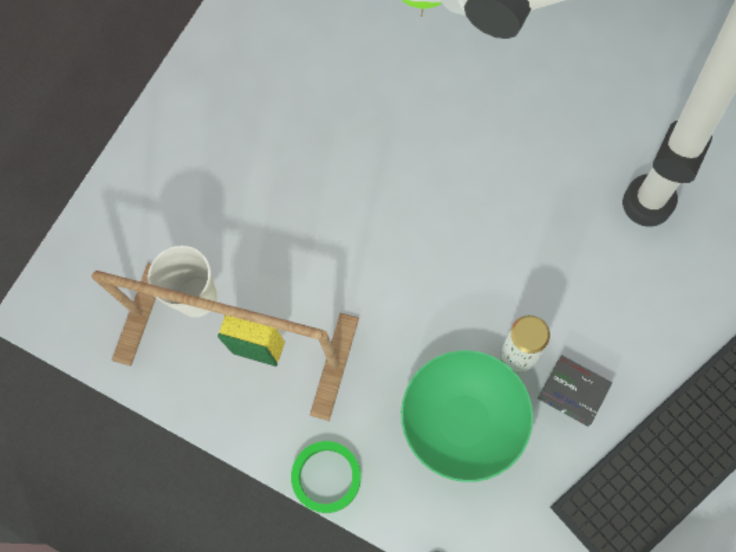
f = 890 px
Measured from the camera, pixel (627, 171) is 1.4m away.
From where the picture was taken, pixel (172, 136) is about 1.5m away.
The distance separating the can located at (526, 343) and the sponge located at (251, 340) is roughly 0.4m.
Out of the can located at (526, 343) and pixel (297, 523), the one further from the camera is pixel (297, 523).
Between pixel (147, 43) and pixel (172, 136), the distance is 1.1m.
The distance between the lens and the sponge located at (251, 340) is 1.1m.
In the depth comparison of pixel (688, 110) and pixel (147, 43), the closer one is pixel (688, 110).
